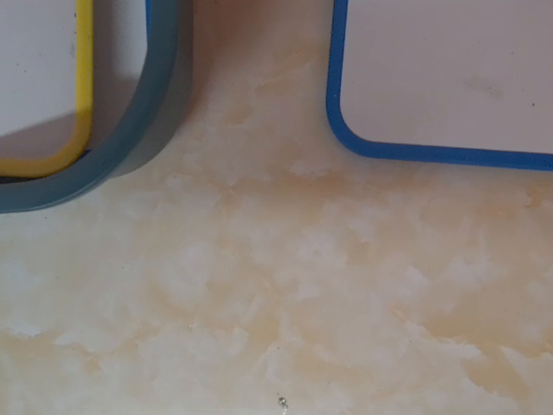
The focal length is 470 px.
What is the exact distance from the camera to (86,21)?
201mm

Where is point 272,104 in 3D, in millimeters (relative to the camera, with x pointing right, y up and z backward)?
(-2, 39, -202)

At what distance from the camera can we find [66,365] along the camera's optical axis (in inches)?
8.21

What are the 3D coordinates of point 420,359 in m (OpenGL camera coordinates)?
(0.061, -0.060, -0.196)

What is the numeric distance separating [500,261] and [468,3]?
0.096 m

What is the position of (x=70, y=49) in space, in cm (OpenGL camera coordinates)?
(-8.8, 6.1, -20.1)

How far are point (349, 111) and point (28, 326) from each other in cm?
17.0

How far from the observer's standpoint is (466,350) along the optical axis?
0.638 feet

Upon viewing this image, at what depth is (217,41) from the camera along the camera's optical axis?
0.204 m

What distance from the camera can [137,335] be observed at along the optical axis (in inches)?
8.10

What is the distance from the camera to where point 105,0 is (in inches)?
7.90

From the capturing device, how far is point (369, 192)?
0.653ft

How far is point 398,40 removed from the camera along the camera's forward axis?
19.6 cm

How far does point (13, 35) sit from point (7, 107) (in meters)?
0.028

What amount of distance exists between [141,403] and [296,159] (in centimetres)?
12.4

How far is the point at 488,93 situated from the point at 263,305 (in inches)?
4.74

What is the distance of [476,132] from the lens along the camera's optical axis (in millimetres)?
193

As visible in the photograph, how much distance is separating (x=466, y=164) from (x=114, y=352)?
16.9 centimetres
